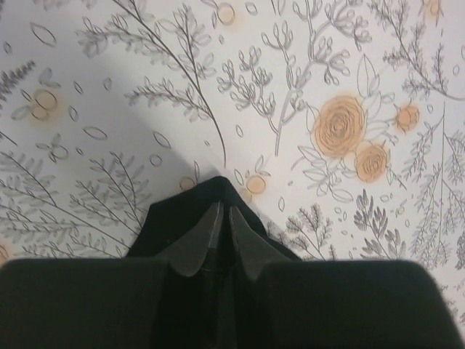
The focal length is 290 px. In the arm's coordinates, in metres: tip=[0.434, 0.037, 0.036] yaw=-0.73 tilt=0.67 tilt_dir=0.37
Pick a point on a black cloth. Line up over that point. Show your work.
Black cloth: at (207, 190)
Going straight down, the gripper lands at: (214, 200)
Offset right in the image ≈ -0.004 m
Offset up in the image ≈ 0.006 m
Image right, in the arm's axes = (cos(yaw), sin(yaw)) = (cos(-0.73), sin(-0.73)) = (0.745, -0.667)
Image up, in the arm's axes = (-sin(yaw), cos(yaw)) = (0.667, 0.745)
Move = offset right · image right + offset up · image up = -0.004 · (0.745, -0.667) + 0.006 · (0.667, 0.745) = (0.001, 0.007) m
Target = tip + move = (0.434, 0.037) + (0.001, 0.007) = (0.435, 0.044) m
Distance to move = √(0.001² + 0.007²) = 0.007 m
Lined up before the move (within 0.02 m)? 0.007 < 0.02, so yes
